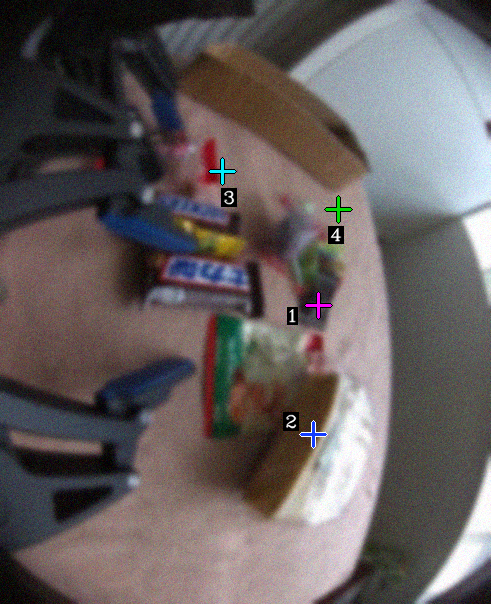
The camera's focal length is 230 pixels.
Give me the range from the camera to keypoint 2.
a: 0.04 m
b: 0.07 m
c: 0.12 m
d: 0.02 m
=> c
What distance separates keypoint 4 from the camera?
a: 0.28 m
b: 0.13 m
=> a
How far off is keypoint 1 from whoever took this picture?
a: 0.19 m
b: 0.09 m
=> a
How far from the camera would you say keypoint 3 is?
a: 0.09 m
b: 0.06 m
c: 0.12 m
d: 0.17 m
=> d
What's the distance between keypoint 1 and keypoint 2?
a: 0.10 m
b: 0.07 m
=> a
